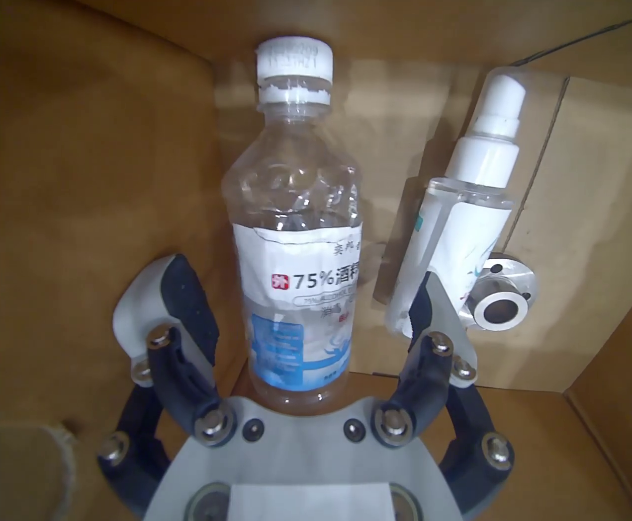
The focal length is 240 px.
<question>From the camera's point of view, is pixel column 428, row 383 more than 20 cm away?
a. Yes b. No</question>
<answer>b</answer>
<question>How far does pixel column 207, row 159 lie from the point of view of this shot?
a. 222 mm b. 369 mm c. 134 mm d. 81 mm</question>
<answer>c</answer>
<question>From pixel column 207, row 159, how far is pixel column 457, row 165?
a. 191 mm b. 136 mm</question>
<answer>b</answer>
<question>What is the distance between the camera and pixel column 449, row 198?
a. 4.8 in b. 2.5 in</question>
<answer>a</answer>
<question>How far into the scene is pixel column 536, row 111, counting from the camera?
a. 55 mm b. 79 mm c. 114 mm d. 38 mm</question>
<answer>c</answer>
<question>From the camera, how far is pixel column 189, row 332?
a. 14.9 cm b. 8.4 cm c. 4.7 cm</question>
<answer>b</answer>
